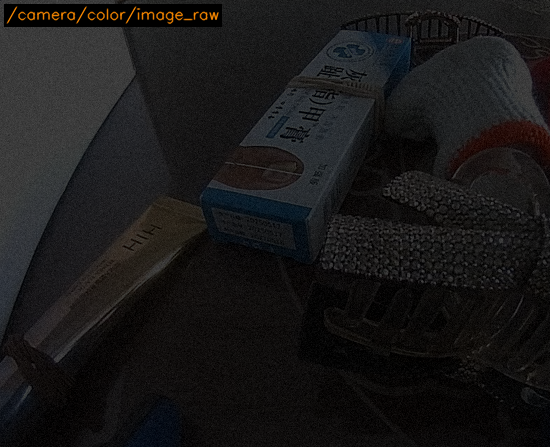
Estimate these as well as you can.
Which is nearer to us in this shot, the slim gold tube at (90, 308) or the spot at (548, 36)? Should be the slim gold tube at (90, 308).
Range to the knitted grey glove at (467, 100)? 15.7 cm.
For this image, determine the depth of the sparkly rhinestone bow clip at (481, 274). The camera is 8.0 cm from the sparkly rhinestone bow clip at (481, 274).
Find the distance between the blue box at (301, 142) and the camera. That's 17.9 cm.
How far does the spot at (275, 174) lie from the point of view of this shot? Close to 16.7 cm.
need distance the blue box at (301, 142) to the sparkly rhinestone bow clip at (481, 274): roughly 11.3 cm
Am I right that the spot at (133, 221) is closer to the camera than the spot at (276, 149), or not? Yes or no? No.
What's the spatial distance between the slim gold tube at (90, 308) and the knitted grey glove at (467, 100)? Somewhere around 17.2 cm.
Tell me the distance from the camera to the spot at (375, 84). Close to 20.3 cm.
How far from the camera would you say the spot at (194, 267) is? That's 18.1 cm.
